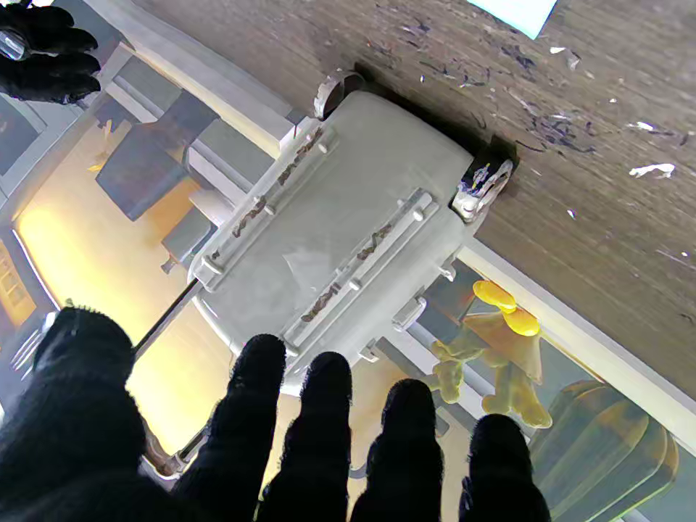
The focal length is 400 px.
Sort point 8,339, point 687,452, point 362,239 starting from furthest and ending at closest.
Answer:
point 8,339
point 687,452
point 362,239

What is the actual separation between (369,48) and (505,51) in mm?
141

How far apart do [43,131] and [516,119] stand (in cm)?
89.9

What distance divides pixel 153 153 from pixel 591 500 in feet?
2.64

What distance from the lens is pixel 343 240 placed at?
0.35 meters

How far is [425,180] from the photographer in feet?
1.14

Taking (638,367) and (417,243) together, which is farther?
(638,367)

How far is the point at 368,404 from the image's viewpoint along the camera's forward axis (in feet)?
1.70

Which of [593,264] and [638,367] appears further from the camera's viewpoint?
[638,367]

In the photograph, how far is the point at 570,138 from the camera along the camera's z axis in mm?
273

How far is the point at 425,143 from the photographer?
352 millimetres

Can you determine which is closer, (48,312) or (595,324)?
(595,324)

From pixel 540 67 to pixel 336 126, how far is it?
0.589 feet

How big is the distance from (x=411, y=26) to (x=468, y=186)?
12.6 cm

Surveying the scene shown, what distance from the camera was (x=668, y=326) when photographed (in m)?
0.37

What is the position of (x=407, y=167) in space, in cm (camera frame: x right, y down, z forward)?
(4.9, -8.0, 35.2)

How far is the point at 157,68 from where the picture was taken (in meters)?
0.74

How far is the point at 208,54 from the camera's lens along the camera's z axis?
0.71m

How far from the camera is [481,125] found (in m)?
0.33

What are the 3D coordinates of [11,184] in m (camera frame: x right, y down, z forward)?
(-0.692, -0.159, 0.744)

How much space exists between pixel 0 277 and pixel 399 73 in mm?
803

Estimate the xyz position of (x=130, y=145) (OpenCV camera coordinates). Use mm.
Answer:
(-405, -215, 704)

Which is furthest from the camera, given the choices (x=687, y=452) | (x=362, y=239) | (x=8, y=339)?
(x=8, y=339)
